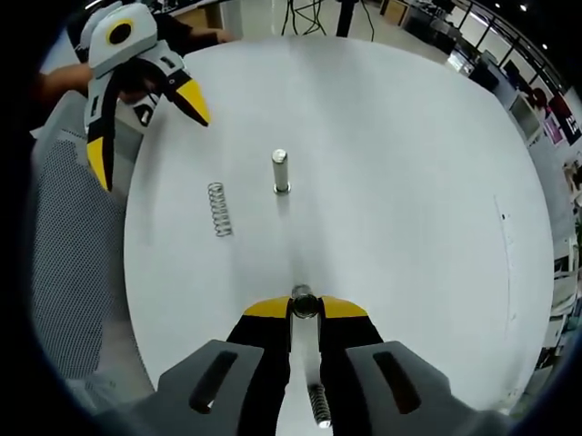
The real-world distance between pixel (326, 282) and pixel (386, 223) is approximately 3.4 inches.
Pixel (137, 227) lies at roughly 6.6 inches from the camera.
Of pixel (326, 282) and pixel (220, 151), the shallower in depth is pixel (326, 282).
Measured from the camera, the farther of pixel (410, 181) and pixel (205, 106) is pixel (410, 181).
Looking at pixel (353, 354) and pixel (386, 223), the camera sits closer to pixel (353, 354).
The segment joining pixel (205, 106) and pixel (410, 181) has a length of 9.1 inches.
